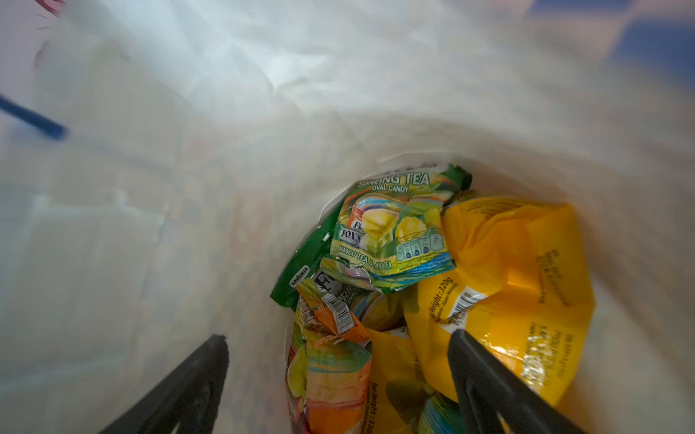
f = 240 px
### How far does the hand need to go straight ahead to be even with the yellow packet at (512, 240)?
6.4 centimeters

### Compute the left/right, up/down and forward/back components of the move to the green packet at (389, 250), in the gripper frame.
Right: 4.2 centimeters, down: 3.6 centimeters, forward: 11.0 centimeters

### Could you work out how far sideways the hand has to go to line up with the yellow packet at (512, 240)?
Right: 10.6 centimeters

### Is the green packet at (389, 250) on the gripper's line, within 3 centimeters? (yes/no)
No

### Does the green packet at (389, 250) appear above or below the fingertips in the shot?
Above

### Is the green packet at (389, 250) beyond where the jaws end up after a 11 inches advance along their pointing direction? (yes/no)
No

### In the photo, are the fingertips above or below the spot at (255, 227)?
Below

